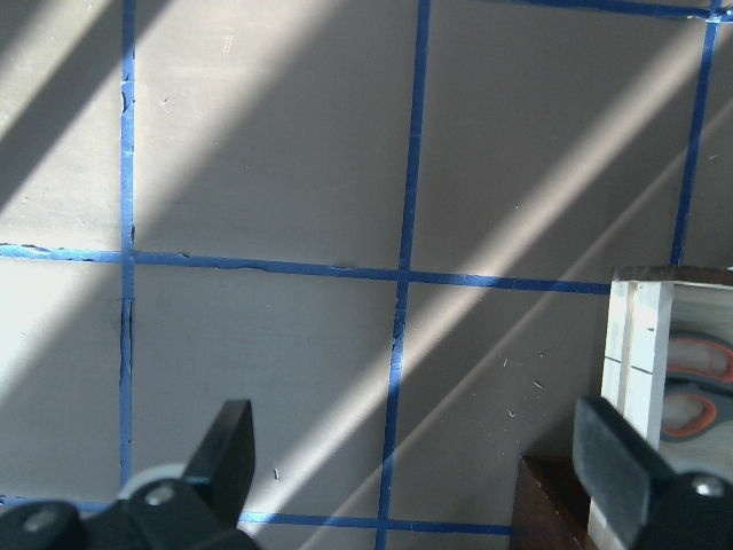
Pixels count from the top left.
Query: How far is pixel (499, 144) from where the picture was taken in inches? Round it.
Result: 18
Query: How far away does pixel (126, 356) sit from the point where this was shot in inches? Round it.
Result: 18
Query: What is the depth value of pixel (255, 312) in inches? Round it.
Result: 18
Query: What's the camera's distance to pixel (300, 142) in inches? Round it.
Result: 17
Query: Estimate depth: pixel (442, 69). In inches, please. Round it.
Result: 17
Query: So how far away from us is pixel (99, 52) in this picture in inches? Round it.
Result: 17
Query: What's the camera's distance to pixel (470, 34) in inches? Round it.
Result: 17
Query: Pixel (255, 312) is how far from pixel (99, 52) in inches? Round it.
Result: 10
